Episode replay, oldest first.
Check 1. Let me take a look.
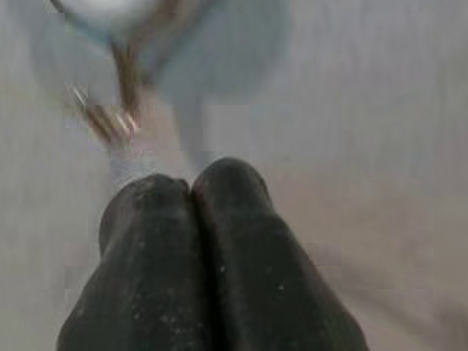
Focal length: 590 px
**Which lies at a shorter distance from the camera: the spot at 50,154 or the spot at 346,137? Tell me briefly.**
Should be the spot at 346,137.

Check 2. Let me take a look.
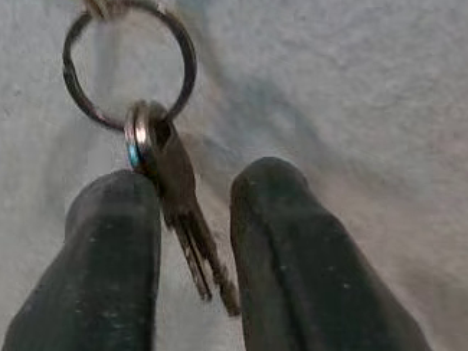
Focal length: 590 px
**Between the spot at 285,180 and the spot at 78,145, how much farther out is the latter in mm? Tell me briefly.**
24 millimetres, approximately.

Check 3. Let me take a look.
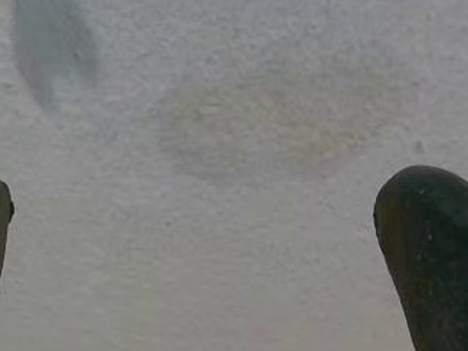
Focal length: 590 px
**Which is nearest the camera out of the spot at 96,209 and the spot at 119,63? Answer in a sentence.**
The spot at 119,63 is in front.

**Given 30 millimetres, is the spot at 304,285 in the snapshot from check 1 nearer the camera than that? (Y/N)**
N

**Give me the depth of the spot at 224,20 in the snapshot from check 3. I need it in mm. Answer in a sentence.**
I'd say 182 millimetres.

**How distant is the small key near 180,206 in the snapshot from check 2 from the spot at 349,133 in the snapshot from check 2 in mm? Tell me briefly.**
Approximately 39 millimetres.

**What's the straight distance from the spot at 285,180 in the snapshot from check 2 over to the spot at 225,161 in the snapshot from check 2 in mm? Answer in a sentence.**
The distance is about 18 millimetres.

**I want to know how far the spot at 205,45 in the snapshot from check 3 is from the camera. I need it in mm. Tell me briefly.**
Looks like 186 millimetres.

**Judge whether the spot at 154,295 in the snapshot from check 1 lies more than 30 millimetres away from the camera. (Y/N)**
Y

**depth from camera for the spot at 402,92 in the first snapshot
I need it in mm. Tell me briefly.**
About 119 millimetres.

